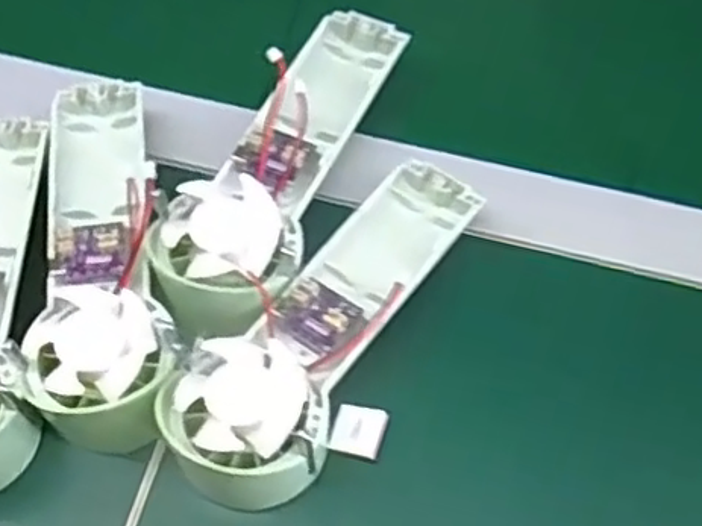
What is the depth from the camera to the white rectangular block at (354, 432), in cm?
36.5
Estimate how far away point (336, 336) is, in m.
0.34
